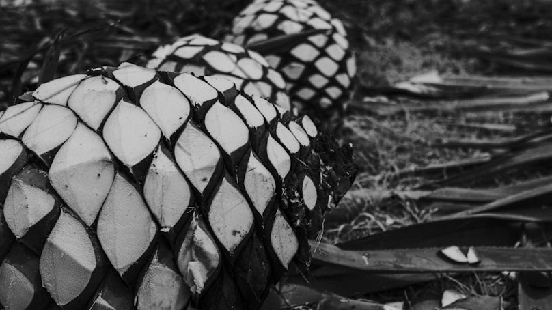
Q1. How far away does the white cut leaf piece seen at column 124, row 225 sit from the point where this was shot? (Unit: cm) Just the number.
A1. 96.9

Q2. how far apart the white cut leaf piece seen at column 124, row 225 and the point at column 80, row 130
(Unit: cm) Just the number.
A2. 14.4

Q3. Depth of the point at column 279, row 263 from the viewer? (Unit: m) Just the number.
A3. 1.067

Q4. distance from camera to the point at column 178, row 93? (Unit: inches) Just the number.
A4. 41.5

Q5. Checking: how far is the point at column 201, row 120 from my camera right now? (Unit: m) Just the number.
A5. 1.040

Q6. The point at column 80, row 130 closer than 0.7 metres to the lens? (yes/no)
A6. No.

